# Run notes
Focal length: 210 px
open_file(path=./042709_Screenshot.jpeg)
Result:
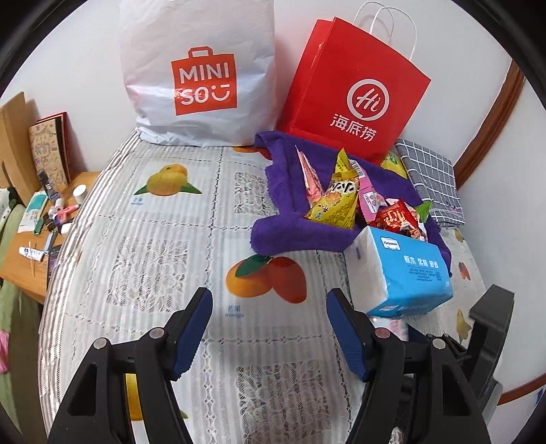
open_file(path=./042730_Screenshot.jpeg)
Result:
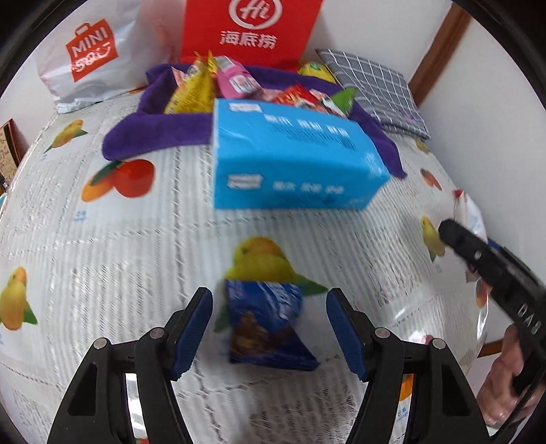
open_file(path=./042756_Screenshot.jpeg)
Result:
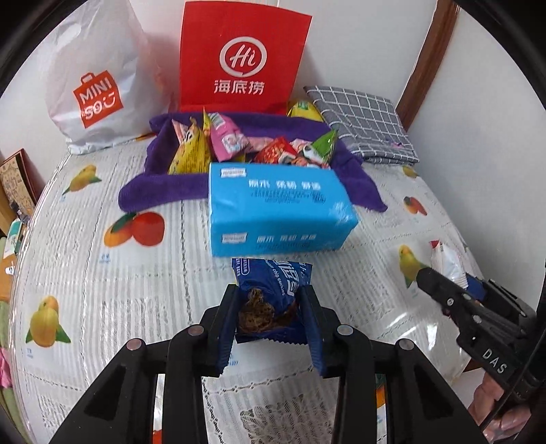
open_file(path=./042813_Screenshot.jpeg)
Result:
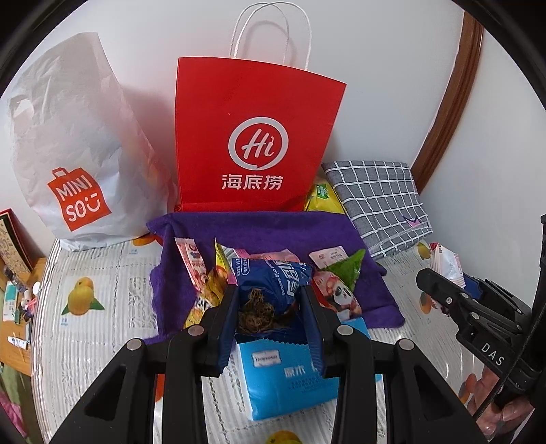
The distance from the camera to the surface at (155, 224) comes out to 28.7 cm.
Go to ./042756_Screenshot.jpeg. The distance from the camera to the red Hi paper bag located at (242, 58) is 26.9 cm.
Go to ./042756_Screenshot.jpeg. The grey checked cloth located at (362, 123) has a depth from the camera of 44.0 cm.
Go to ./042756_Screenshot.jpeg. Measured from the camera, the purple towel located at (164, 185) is 22.2 cm away.
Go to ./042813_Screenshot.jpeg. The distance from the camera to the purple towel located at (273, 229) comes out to 36.9 cm.
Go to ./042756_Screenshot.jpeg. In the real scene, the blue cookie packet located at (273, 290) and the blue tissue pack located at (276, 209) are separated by 9.4 cm, point to point.
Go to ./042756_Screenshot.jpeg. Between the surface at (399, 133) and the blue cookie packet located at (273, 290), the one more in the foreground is the blue cookie packet located at (273, 290).
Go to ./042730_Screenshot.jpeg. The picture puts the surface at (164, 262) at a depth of 13.6 cm.
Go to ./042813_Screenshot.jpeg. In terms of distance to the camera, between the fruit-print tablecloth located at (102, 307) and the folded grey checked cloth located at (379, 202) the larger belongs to the folded grey checked cloth.
